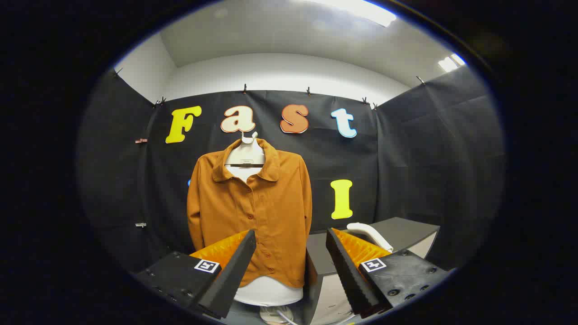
What is the distance between the camera and point <177, 202>?
1) 76.1 centimetres 2) 125.0 centimetres
Answer:
1
Tell which is farther away: point <414, 148> or point <199, 204>.
1) point <414, 148> 2) point <199, 204>
Answer:
1
More than 34 centimetres between the camera and point <177, 134>?
1) Yes 2) No
Answer:
1
Looking at this photo, what's the depth of point <201, 80>?
1) 97.2 centimetres 2) 47.0 centimetres
Answer:
1
